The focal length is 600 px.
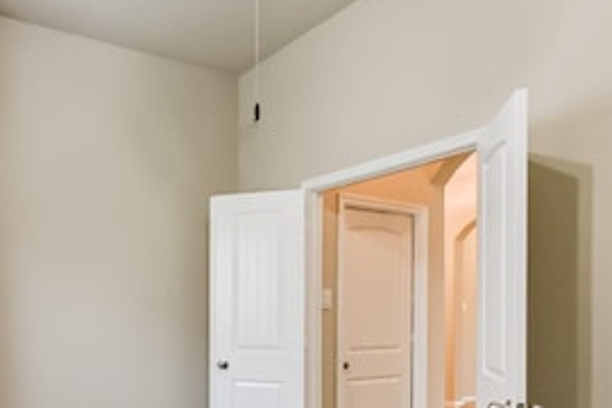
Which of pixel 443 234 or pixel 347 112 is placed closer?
pixel 347 112

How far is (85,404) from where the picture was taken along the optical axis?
11.5ft

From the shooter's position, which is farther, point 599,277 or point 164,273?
point 164,273

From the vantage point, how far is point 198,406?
158 inches

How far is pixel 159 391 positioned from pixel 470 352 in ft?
11.3

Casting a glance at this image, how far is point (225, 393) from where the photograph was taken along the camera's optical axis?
3.77m

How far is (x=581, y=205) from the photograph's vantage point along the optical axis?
2.60 metres

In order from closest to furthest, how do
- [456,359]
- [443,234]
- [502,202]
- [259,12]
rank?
1. [502,202]
2. [259,12]
3. [443,234]
4. [456,359]

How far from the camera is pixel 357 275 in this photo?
4.24m

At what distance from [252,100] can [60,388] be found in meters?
2.44

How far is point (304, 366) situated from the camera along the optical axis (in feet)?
12.1

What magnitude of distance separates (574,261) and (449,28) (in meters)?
1.30

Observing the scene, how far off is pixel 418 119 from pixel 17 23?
95.1 inches

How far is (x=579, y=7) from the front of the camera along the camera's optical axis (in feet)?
8.90

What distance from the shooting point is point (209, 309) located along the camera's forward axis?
4057 millimetres

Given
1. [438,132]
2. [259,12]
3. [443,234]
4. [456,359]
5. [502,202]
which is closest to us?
[502,202]

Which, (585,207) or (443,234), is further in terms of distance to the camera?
(443,234)

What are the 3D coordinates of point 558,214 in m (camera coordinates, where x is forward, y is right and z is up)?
(2.68, 1.01, -0.07)

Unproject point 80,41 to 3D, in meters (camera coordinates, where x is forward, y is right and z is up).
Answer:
(3.89, -1.46, 1.01)

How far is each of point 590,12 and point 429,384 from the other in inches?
108

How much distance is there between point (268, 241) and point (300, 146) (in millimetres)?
663

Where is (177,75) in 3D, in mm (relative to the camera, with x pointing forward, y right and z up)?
(4338, -928, 865)

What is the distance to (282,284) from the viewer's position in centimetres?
381
